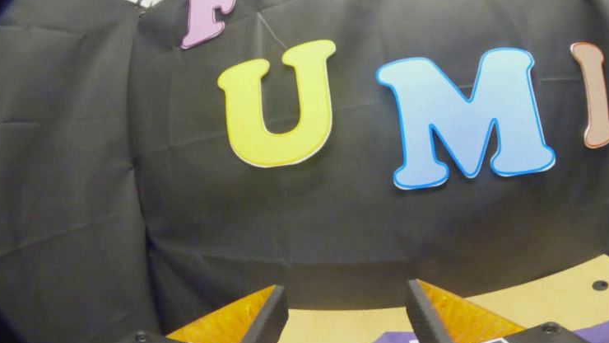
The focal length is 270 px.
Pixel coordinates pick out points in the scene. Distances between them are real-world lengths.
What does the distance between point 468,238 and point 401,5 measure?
737mm

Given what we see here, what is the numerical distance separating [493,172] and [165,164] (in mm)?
995

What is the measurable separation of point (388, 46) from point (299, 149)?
15.00 inches

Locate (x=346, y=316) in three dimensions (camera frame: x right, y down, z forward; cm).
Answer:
(10.5, 47.0, 64.3)

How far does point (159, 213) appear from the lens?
0.861 m

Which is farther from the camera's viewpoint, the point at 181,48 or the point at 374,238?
the point at 181,48

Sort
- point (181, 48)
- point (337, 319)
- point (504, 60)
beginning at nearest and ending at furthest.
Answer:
point (504, 60)
point (337, 319)
point (181, 48)

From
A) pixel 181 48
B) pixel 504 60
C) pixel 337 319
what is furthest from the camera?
pixel 181 48

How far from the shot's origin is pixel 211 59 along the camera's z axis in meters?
0.747

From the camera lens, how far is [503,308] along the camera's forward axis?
0.455 m

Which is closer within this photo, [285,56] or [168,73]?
[285,56]

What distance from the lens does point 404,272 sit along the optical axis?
2.001ft

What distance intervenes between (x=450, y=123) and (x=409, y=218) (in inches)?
11.15

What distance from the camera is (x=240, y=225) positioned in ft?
2.433

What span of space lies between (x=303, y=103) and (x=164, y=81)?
57.3 cm

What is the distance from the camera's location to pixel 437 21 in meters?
0.529

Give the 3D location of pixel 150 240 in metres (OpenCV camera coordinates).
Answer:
(-0.631, 0.306, 0.898)

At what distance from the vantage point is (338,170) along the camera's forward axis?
641 millimetres

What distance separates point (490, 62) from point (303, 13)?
543 mm

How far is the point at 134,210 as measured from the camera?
3.116 feet

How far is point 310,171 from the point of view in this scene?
0.662 m

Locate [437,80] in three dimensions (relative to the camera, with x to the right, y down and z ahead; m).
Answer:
(0.315, -0.254, 0.544)

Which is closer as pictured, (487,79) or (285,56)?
(487,79)
